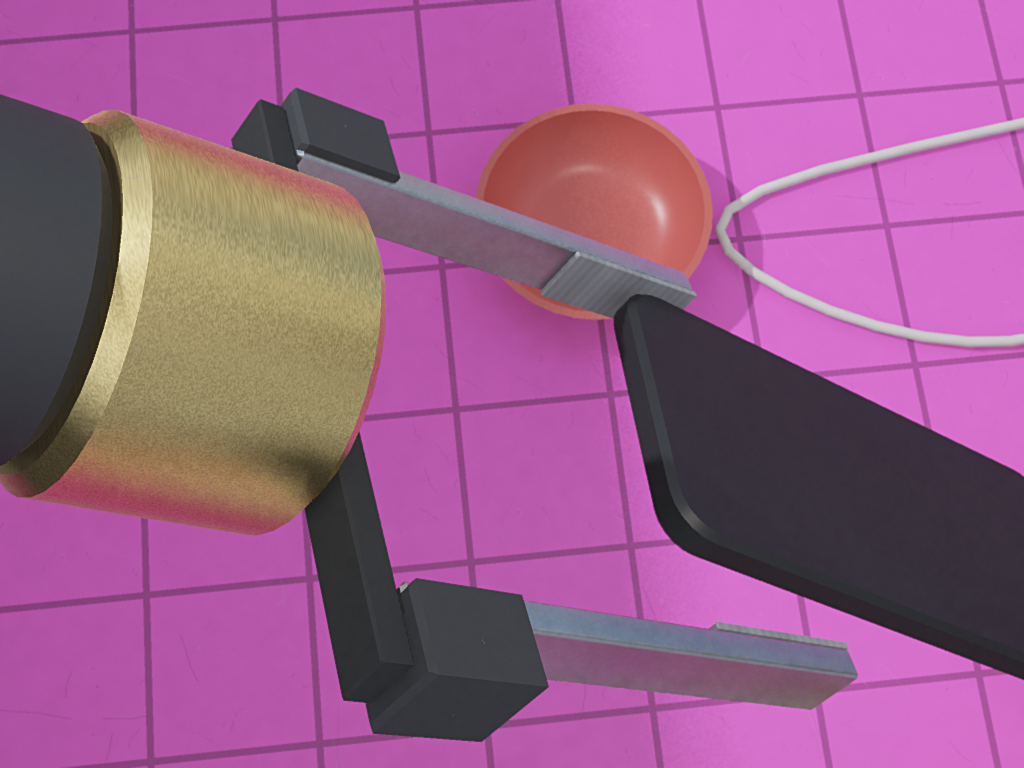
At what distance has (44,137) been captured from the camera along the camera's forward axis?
20.2 centimetres

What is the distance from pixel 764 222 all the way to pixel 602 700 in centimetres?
19.9

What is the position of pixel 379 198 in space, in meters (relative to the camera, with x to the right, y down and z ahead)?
(-0.026, -0.036, 0.289)

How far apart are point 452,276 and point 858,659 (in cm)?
20.9

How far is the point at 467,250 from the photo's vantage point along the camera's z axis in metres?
0.307

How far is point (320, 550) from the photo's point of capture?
0.228m

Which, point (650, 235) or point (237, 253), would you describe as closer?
point (237, 253)

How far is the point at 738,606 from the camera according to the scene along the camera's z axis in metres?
0.537

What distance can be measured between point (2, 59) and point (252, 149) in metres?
0.377

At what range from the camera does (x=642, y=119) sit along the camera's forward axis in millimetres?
575

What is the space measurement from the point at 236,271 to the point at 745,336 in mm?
385

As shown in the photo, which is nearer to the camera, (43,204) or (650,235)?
(43,204)

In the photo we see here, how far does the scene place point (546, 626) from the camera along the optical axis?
0.233 metres

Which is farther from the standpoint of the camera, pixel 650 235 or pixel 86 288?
pixel 650 235

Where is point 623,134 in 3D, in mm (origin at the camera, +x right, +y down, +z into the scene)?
(44, -98, 582)

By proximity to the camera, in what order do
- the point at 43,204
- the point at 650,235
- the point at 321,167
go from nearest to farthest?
the point at 43,204, the point at 321,167, the point at 650,235

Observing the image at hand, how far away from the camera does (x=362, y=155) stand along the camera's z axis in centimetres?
28.3

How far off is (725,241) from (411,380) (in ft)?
0.441

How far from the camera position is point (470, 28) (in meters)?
0.614

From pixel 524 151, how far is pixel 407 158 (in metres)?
0.049

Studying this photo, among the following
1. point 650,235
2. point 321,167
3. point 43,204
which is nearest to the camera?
point 43,204

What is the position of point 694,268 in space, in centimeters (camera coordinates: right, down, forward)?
(6.8, -4.3, 55.5)

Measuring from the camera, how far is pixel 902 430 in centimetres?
36.4
